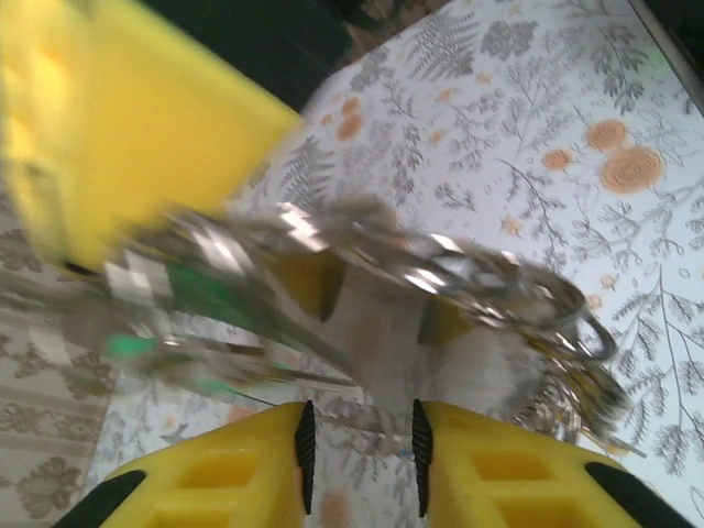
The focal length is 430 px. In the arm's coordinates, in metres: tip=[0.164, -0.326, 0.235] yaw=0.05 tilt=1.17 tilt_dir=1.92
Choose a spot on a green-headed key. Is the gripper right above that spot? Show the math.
Green-headed key: at (204, 292)
Going straight down, the gripper lands at: (590, 509)
Error right in the image ≈ 0.000 m
Error up in the image ≈ 0.011 m
Image right, in the arm's axes = (cos(yaw), sin(yaw)) = (cos(0.05), sin(0.05)) = (0.999, 0.050)
Image up, in the arm's axes = (-sin(yaw), cos(yaw)) = (-0.050, 0.999)
Move = error right · image right + error up · image up = 0.000 · (0.999, 0.050) + 0.011 · (-0.050, 0.999) = (-0.001, 0.011) m
Target = tip + move = (0.164, -0.326) + (-0.001, 0.011) = (0.163, -0.315) m
Distance to move = √((-0.001)² + 0.011²) = 0.011 m
Lined up (within 0.02 m)? 0.011 < 0.02, so yes
